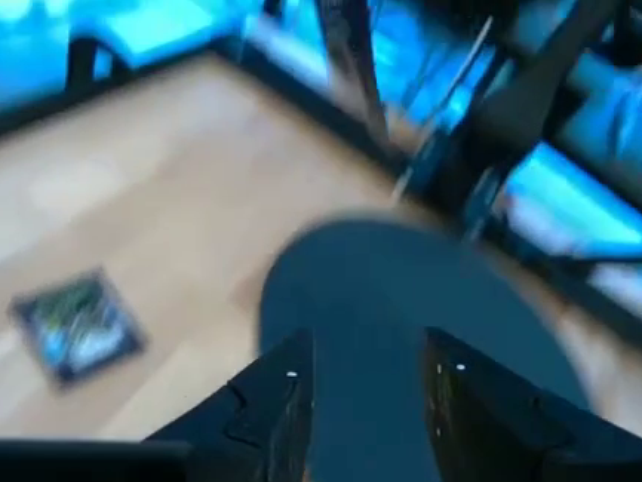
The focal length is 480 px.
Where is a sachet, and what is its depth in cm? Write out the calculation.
Pixel: (76, 324)
Edges: (30, 348), (122, 302)
Span in pixels = √((122 − 30)² + (348 − 302)²) = 103 px
Real span ≈ 7.0 cm
Depth = focal length × real span ÷ span in pixels = 480 × 7.0 ÷ 103 = 32.6 cm
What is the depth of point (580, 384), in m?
0.531
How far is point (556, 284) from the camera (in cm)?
62.0
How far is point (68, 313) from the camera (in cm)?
34.6
